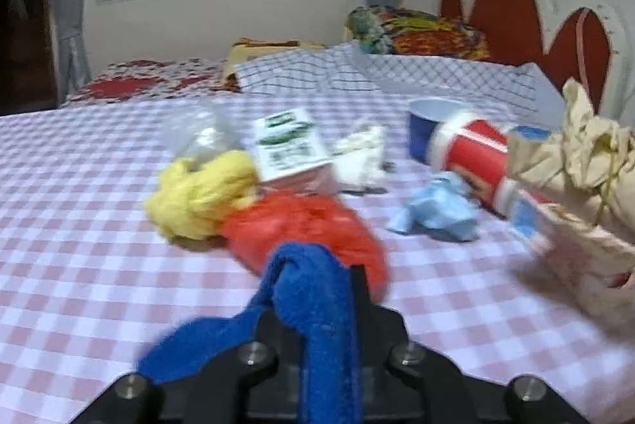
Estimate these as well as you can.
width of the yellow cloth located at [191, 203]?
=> 4.4 cm
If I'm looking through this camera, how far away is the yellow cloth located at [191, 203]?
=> 23.8 cm
